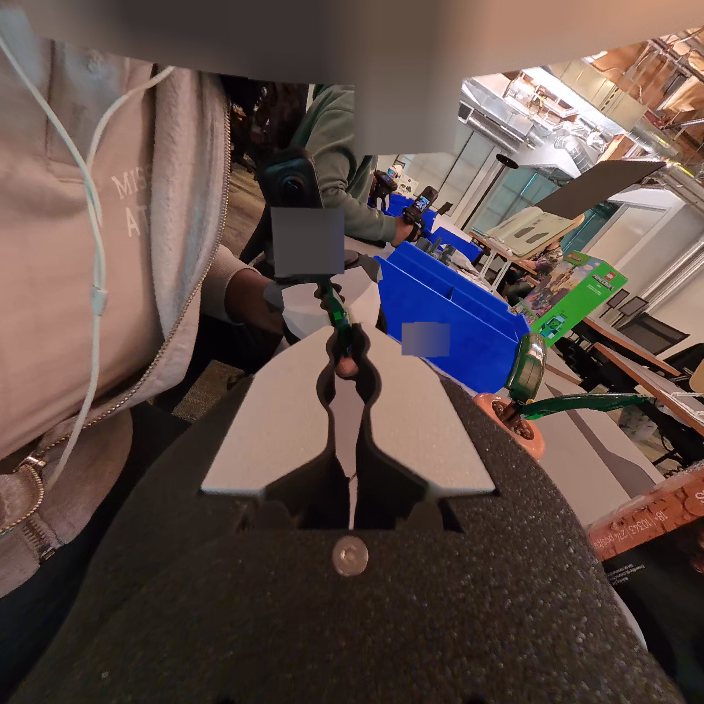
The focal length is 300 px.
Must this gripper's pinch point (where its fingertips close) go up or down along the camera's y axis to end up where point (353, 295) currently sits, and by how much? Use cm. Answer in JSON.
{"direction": "up", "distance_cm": 2.4}

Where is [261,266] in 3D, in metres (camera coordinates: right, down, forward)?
(-0.310, -0.293, 1.007)

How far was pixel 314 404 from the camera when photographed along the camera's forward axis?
0.084m

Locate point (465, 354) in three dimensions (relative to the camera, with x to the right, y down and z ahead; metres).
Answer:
(0.171, 0.003, 0.445)

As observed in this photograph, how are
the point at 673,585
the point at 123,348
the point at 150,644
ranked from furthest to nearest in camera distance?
1. the point at 673,585
2. the point at 123,348
3. the point at 150,644

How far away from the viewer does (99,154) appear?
13.7cm

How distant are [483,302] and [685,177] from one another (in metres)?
5.388

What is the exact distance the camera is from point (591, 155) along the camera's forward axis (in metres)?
4.853

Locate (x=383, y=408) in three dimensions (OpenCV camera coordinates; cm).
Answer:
(0.9, 1.6, 8.3)

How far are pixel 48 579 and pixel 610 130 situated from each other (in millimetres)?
5962

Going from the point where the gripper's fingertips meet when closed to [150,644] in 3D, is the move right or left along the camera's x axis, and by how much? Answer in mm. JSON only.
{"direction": "left", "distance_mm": 26}

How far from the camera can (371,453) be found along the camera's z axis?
0.233 feet

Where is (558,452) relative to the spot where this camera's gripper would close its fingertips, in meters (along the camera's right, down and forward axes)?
(0.314, 0.163, 0.304)

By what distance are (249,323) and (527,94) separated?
22.460 feet

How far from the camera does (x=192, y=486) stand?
0.064 meters

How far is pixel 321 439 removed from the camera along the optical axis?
74 millimetres

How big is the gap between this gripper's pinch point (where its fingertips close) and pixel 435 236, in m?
1.580

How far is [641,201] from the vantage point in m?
4.917

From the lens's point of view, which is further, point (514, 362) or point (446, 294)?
point (446, 294)

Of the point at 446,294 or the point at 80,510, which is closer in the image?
the point at 80,510

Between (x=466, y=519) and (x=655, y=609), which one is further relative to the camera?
(x=655, y=609)

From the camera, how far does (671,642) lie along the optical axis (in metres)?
0.229

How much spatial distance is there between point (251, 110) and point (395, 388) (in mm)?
244

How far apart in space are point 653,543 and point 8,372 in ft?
1.503

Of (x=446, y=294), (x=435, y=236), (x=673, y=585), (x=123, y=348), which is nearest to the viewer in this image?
(x=123, y=348)

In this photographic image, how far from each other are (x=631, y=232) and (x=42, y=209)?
7.120 m

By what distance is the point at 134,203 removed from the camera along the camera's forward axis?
16.4 centimetres
